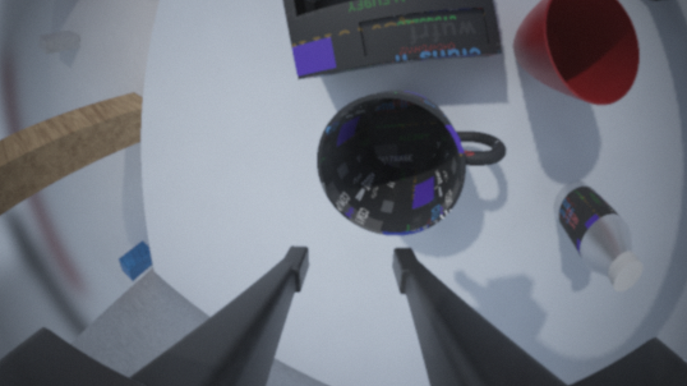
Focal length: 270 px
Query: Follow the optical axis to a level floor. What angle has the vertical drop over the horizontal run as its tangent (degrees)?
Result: 59 degrees
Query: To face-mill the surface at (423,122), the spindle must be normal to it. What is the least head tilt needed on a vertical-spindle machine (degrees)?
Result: 0 degrees
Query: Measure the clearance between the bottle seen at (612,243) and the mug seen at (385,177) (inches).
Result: 4 inches
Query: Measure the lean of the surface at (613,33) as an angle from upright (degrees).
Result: 3 degrees
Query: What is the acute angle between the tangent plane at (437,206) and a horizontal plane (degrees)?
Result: 89 degrees
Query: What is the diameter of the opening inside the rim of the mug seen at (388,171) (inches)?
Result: 4 inches
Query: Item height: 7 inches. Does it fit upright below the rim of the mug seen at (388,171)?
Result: No
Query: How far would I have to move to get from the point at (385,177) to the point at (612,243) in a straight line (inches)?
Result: 8 inches
